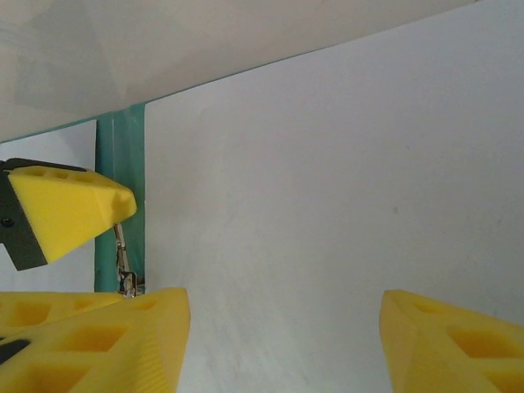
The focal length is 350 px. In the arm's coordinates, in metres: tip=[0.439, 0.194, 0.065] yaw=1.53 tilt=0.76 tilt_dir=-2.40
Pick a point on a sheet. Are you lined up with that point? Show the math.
Sheet: at (352, 164)
Where the gripper would land if it went straight down: (352, 274)
Offset right in the picture ~ 0.000 m
Offset up in the picture ~ 0.042 m
Picture right, in the arm's axes = (cos(yaw), sin(yaw)) = (cos(1.53), sin(1.53)) = (0.041, 0.999)
Picture up, in the arm's axes = (-sin(yaw), cos(yaw)) = (-0.999, 0.041)
Move = offset right * picture right + offset up * picture up = 0.000 * (0.041, 0.999) + 0.042 * (-0.999, 0.041) = (-0.042, 0.002) m
Target = tip + move = (0.439, 0.194) + (-0.042, 0.002) = (0.397, 0.196) m
Distance to move = sqrt((-0.042)**2 + 0.002**2) = 0.042 m
Lined up (within 0.02 m)? 0.042 >= 0.02, so no
